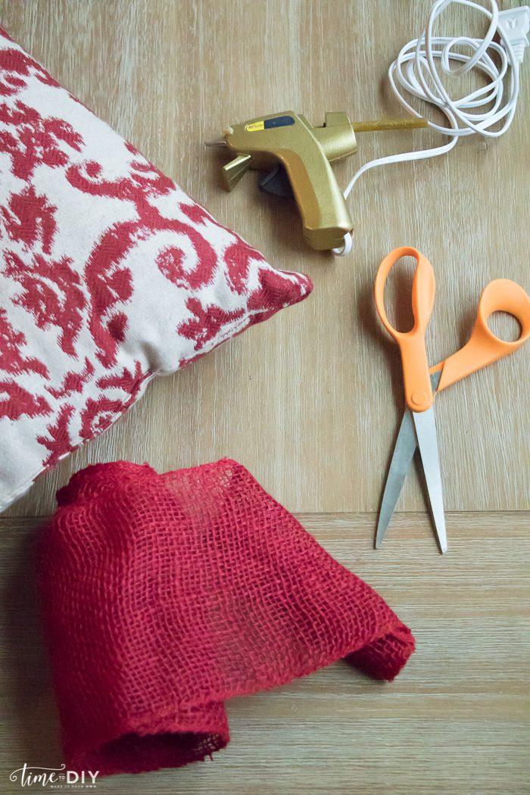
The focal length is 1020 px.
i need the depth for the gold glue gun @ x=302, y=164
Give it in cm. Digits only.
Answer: 71
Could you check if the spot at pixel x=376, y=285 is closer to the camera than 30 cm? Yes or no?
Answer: No.
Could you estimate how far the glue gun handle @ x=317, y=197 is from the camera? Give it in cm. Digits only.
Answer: 71
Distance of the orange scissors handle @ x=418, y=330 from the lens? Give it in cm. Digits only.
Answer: 70
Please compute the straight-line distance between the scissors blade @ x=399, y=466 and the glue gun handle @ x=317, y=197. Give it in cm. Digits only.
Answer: 19
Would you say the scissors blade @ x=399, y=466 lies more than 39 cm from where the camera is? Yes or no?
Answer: Yes.
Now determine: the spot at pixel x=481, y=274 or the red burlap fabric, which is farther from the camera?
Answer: spot at pixel x=481, y=274
